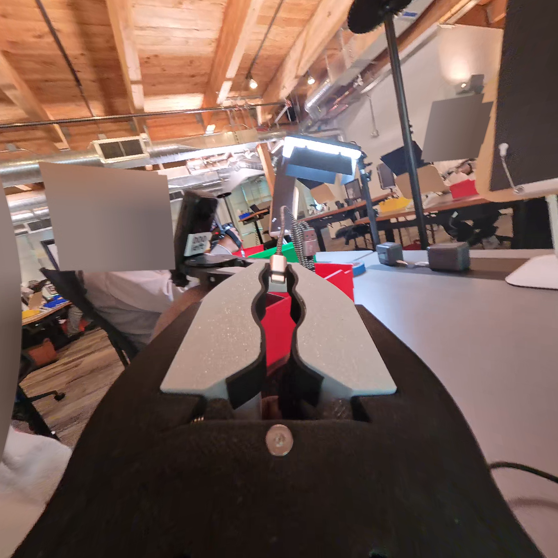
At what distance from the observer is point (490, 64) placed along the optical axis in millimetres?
4248

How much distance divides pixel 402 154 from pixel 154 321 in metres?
1.985

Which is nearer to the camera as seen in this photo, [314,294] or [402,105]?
[314,294]

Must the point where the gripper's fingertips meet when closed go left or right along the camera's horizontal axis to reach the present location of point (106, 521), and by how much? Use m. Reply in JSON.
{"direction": "left", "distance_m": 0.029}

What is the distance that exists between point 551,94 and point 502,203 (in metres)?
1.627

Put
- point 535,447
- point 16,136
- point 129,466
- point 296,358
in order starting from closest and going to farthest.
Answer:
point 129,466 < point 296,358 < point 535,447 < point 16,136

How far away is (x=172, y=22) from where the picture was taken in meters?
2.728

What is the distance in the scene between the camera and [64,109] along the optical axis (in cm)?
352.5

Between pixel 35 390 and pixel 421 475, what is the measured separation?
382.0 centimetres

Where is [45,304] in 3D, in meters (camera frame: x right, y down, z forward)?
(-3.874, 0.426, 3.879)

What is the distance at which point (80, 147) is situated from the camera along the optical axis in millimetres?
4074

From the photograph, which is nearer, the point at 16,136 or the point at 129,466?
the point at 129,466

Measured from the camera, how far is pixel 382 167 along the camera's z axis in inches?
115.99

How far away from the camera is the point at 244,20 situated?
2.567 meters

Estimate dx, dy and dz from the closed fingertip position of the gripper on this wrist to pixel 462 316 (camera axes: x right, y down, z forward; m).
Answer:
(0.296, 0.068, 0.233)

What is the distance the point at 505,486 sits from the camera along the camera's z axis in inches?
6.79

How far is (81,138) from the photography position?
4013mm

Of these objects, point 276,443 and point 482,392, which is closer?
point 276,443

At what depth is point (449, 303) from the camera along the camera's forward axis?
425mm

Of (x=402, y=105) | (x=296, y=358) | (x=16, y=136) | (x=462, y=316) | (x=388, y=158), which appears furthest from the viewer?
(x=16, y=136)

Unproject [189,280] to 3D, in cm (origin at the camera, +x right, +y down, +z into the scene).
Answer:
(-11.5, 0.2, 30.0)

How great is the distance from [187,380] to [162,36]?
170.54 inches

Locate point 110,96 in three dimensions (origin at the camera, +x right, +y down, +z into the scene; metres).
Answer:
(-2.566, -2.784, 3.574)

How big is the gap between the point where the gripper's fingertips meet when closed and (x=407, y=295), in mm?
452

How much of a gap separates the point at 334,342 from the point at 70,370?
3816 millimetres

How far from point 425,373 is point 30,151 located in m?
5.779

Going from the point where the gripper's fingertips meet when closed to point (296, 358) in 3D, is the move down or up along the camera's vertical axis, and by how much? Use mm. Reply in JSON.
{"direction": "down", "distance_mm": 33}
